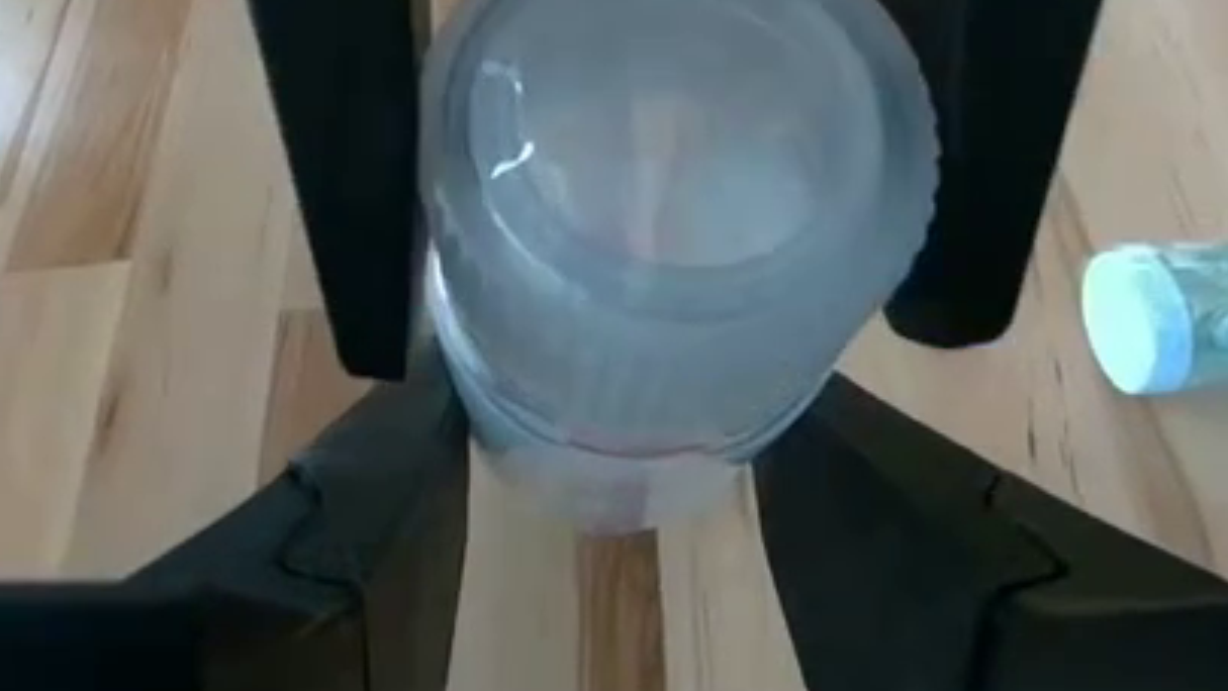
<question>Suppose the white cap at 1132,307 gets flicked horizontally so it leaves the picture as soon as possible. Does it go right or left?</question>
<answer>right</answer>
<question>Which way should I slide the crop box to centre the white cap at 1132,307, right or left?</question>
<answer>right</answer>
